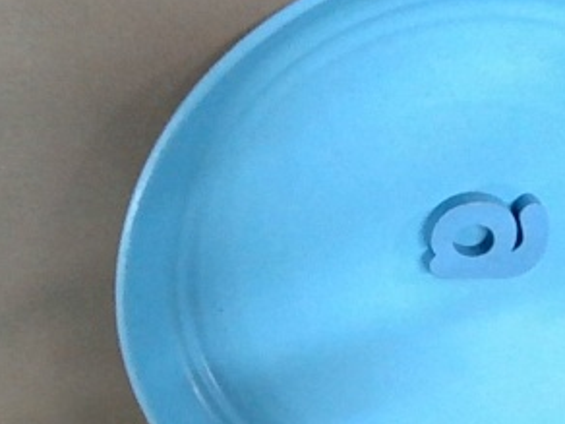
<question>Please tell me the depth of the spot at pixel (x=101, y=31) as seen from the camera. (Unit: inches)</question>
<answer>7.8 inches</answer>
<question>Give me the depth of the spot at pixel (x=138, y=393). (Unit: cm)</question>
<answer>21.0 centimetres</answer>
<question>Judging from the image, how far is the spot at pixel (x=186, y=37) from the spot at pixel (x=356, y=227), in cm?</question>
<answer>6.8 centimetres</answer>
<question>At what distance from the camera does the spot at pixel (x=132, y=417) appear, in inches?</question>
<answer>9.7 inches</answer>
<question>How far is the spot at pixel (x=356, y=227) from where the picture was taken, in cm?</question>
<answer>21.1 centimetres</answer>
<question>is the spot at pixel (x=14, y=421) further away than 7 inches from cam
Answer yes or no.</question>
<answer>yes</answer>
